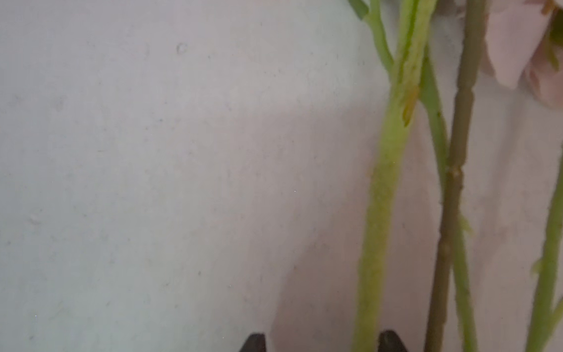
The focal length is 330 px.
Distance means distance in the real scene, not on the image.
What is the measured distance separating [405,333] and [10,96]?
6.57 inches

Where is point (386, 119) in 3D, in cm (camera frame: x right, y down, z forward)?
(3.5, -1.8, 10.6)

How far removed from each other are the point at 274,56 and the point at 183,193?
5.7cm

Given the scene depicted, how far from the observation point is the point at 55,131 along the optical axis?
0.454ft

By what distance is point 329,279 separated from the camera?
11.1 cm

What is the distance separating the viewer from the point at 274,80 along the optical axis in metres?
0.12

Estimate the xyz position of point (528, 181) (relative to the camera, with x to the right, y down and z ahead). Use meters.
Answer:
(0.081, 0.002, 0.099)

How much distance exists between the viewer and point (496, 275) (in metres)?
0.10

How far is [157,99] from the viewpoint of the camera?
13.1cm

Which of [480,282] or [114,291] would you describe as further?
[114,291]

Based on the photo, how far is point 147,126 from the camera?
0.429 feet

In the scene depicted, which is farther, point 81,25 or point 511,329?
point 81,25

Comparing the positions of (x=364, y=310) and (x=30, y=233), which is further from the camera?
(x=30, y=233)

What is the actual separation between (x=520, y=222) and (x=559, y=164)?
22mm

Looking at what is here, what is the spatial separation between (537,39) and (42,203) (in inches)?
6.63

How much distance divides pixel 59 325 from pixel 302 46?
12.5 centimetres

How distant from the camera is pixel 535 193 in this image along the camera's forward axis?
0.323ft

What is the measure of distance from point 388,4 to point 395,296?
9.4 cm

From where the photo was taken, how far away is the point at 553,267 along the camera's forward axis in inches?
3.74

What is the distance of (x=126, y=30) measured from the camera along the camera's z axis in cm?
13.7

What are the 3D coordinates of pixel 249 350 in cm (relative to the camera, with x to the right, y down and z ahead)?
(-0.7, 4.1, 8.9)
